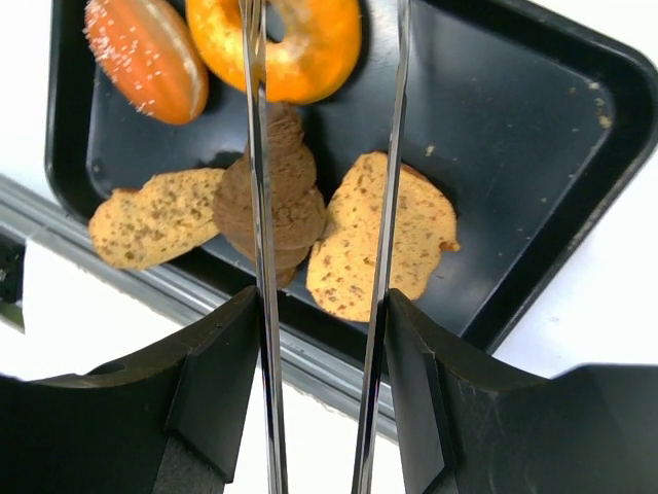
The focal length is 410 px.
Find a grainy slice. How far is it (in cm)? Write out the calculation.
Position in the image: (140, 228)
Endpoints: (148, 181), (175, 257)
Size in the image = √((175 − 148)² + (257 − 181)²) = 81 px
Physical size ≈ 5.8 cm
Depth = focal length × physical size ÷ size in the image = 410 × 5.8 ÷ 81 = 29.4 cm
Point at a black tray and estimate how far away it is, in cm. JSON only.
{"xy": [531, 112], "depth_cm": 22.1}
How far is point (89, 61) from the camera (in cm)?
27.2
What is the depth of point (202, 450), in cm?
8.6
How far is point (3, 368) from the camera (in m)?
0.451
